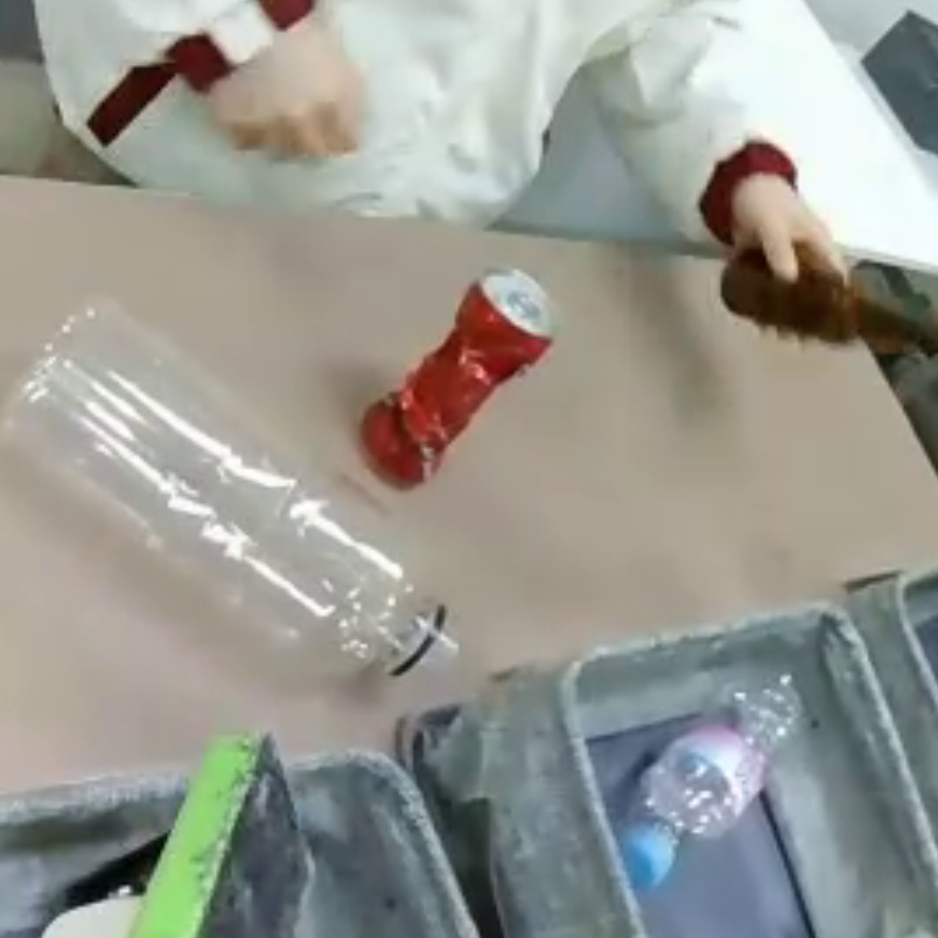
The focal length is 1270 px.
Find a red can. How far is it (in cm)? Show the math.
Location: (456, 383)
Opposite edges: (372, 463), (538, 287)
Span in the image = sqrt((538 - 372)^2 + (463 - 287)^2) = 242 px
True span: about 13.0 cm
Depth = focal length * true span / span in the image = 1270 * 13.0 / 242 = 68.2 cm
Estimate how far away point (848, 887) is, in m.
0.688
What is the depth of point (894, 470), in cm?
107.1
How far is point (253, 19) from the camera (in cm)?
65.2
